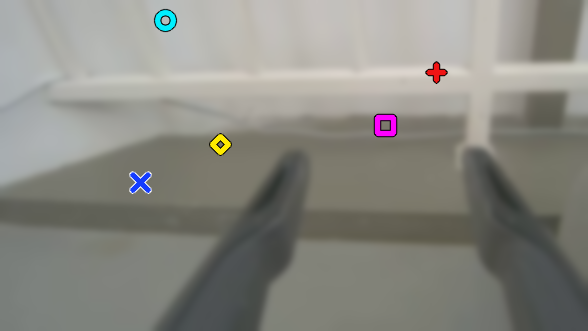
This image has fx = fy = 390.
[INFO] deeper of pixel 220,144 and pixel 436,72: pixel 220,144
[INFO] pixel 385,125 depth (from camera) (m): 0.88
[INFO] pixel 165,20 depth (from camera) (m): 0.99
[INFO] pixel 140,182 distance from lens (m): 0.86
